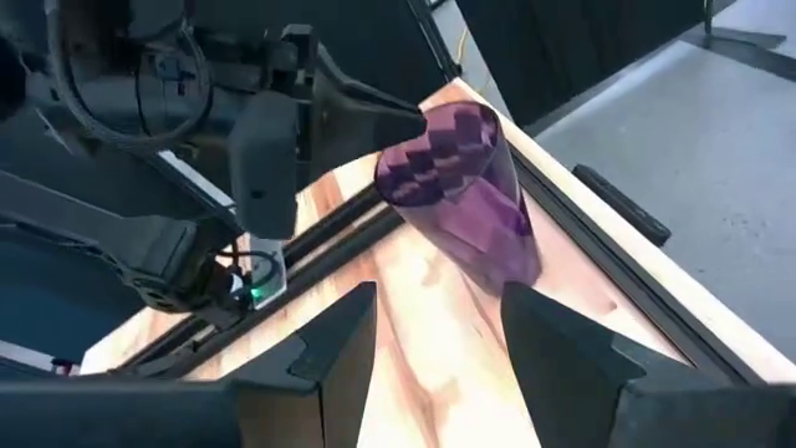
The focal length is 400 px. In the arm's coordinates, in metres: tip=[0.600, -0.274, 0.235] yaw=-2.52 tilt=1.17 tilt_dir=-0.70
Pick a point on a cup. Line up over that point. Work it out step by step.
Cup: at (467, 187)
Going straight down, the gripper lands: below the picture
Offset right in the picture ≈ -0.008 m
Offset up in the picture ≈ 0.120 m
Picture right, in the arm's axes = (cos(yaw), sin(yaw)) = (cos(-2.52), sin(-2.52)) = (-0.813, -0.582)
Picture up, in the arm's axes = (-sin(yaw), cos(yaw)) = (0.582, -0.813)
Move = offset right * picture right + offset up * picture up = -0.008 * (-0.813, -0.582) + 0.120 * (0.582, -0.813) = (0.076, -0.093) m
New position = tip + move = (0.600, -0.274) + (0.076, -0.093) = (0.676, -0.367) m
Distance to move = sqrt(0.076^2 + (-0.093)^2) = 0.120 m
Lined up before the move (within 0.02 m)? 0.120 >= 0.02, so no
